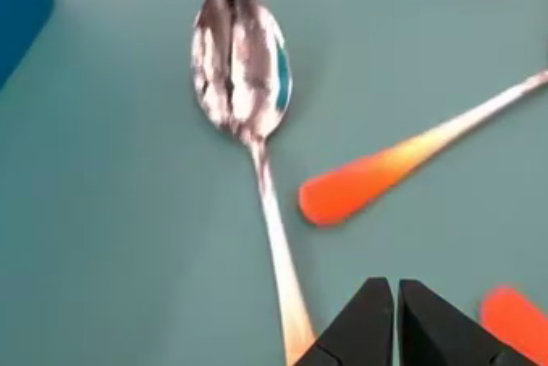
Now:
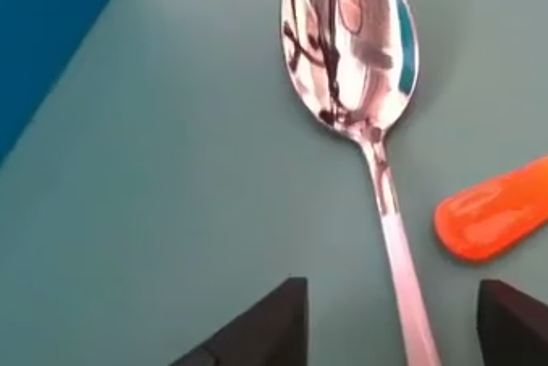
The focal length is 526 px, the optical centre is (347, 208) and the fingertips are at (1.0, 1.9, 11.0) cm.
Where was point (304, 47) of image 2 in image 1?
[210, 79]
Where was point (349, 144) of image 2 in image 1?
[240, 145]
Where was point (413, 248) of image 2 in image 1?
[283, 218]
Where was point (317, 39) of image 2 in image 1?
[220, 72]
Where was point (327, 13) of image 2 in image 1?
[226, 54]
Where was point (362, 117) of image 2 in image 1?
[249, 126]
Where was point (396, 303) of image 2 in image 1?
[271, 258]
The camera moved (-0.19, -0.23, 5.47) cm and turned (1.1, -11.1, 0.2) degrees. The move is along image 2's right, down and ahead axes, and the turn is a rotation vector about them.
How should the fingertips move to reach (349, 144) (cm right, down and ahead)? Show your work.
Match in image 1: (240, 145)
Lens distortion: small
Without the rotation = (240, 145) rotated by (-1.1, 11.1, -0.2) degrees = (343, 157)
Parallax in y = 157 - 144 = 13 px
Pixels from centre = 157 - 208 = -51 px
Depth = (focal length · move down - pixels from centre · move ahead) / parallax = (526 · (-0.23) - (-51) · 5.47) / 13 = (-120.98 - (-278.97)) / 13 = 157.99 / 13 = 12.2 cm
Right of the camera = (x - centre x) · depth / focal length = (349 - 347) · 12.2 / 526 = 0.0 cm
Down from the camera = (y - centre y) · depth / focal length = (144 - 208) · 12.2 / 526 = -1.5 cm
From the fingertips = (right, down, depth) - fingertips = (0.0, -1.5, 12.2) - (1.0, 1.9, 11.0) = (-1.0, -3.4, 1.2) cm
Between the fingers? no
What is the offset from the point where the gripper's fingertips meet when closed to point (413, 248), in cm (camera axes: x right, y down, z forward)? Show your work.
Match in image 1: (283, 218)
Lens distortion: small
Without the rotation = (283, 218) rotated by (-1.1, 11.1, -0.2) degrees = (385, 228)
Parallax in x = 385 - 413 = -28 px
Pixels from centre = 385 - 347 = 38 px
Depth = (focal length · move right - pixels from centre · move ahead) / parallax = (526 · (-0.19) - 38 · 5.47) / (-28) = (-99.94 - 207.86) / (-28) = -307.8 / (-28) = 11.0 cm
Right of the camera = (x - centre x) · depth / focal length = (413 - 347) · 11.0 / 526 = 1.4 cm
Down from the camera = (y - centre y) · depth / focal length = (248 - 208) · 11.0 / 526 = 0.8 cm
From the fingertips = (right, down, depth) - fingertips = (1.4, 0.8, 11.0) - (1.0, 1.9, 11.0) = (0.4, -1.1, 0.0) cm
Between the fingers? yes
